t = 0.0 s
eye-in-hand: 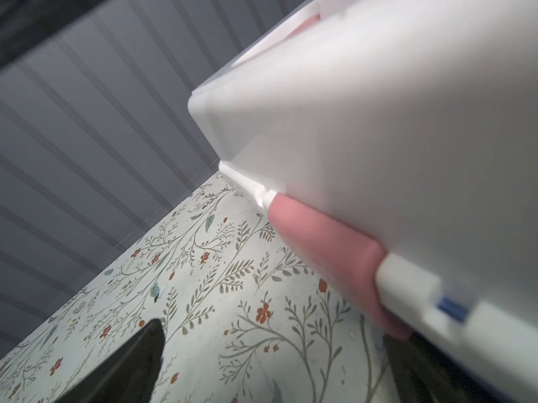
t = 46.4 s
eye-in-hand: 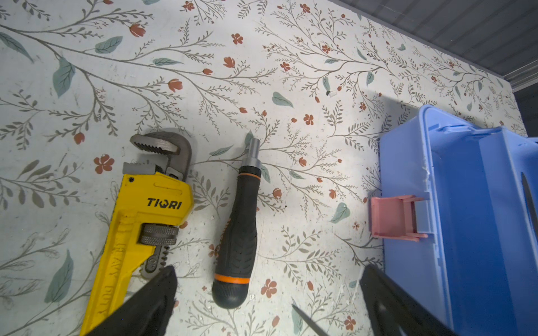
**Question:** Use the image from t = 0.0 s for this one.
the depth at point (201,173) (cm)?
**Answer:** ~46.4 centimetres

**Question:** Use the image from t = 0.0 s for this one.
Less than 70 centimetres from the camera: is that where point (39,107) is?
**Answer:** yep

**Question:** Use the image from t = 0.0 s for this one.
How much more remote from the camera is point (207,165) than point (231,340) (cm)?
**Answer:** ~30.1 centimetres

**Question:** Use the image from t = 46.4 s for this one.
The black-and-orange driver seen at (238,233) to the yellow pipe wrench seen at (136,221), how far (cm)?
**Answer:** ~8.5 centimetres

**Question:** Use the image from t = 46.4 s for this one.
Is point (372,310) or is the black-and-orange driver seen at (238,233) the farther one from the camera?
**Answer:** the black-and-orange driver seen at (238,233)

